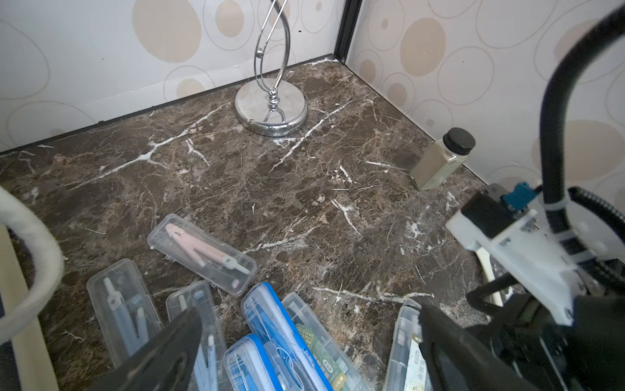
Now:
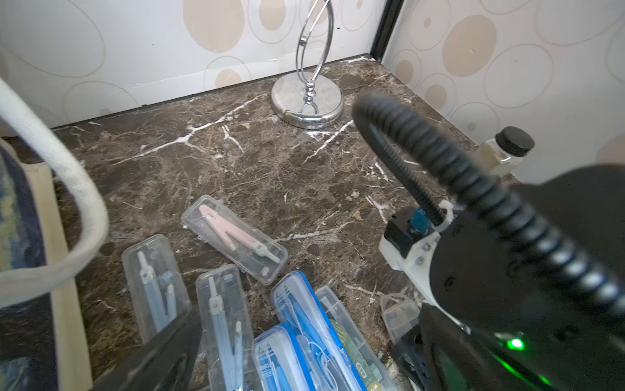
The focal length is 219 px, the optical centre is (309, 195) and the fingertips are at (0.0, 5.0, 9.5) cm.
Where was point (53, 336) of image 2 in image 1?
[18, 378]
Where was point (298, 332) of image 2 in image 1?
[266, 339]
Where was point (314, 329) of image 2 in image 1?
[281, 336]
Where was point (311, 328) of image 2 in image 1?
[277, 335]
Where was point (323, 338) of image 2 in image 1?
[288, 343]
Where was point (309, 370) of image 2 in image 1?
[277, 374]
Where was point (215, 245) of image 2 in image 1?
[184, 263]
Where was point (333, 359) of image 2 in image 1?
[299, 361]
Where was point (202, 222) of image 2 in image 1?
[170, 241]
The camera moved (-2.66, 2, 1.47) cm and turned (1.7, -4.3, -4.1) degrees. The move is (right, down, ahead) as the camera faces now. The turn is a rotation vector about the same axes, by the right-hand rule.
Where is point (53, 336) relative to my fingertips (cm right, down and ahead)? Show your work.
Same point in image 1: (18, 378)
Lens distortion: small, but non-square pixels can throw off triangulation
Estimated depth ≈ 16.3 cm
Right of the camera ≈ -19.2 cm
Down from the camera ≈ 9.9 cm
From the fingertips = (right, down, depth) − fingertips = (-19.2, 9.9, 16.3) − (0.0, 5.0, 9.5) = (-19.2, 4.9, 6.8) cm
Would closing now pinch that exact spot? no
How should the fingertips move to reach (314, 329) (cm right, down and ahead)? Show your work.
Same point in image 1: (281, 336)
Lens distortion: small
Without the rotation = (281, 336) rotated by (-1.7, 4.3, 4.1) degrees = (287, 342)
Disparity in x = 287 − 314 = -27 px
Pixels from centre = 287 − 309 = -22 px
Depth = (focal length × move right − pixels from centre × move ahead) / disparity = (219 × (-2.66) − (-22) × 1.47) / (-27) = (-582.54 − (-32.34)) / (-27) = -550.2 / (-27) = 20.4 cm
Right of the camera ≈ 0.5 cm
Down from the camera ≈ 11.8 cm
From the fingertips = (right, down, depth) − fingertips = (0.5, 11.8, 20.4) − (0.0, 5.0, 9.5) = (0.5, 6.8, 10.9) cm
Would closing now pinch that exact spot? no
